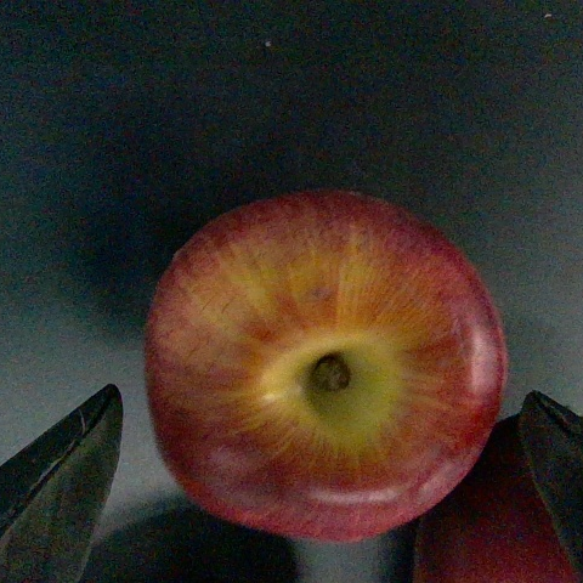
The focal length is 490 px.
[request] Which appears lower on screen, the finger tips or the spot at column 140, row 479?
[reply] The spot at column 140, row 479.
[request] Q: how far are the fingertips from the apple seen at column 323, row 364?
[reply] ~14 mm.
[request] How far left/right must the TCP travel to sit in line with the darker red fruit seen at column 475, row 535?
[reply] 42 mm to the right.
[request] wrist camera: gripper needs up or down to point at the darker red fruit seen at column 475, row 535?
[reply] Down.
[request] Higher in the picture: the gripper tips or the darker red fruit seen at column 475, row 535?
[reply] The gripper tips.
